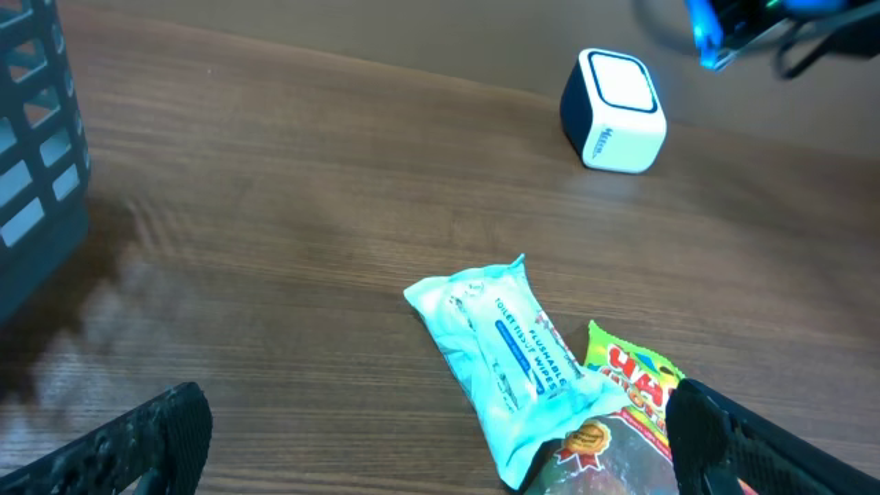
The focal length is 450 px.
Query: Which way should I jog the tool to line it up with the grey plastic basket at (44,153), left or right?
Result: left
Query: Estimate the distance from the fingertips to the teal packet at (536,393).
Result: about 0.139 meters
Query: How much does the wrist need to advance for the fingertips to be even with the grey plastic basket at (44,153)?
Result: about 0.143 meters
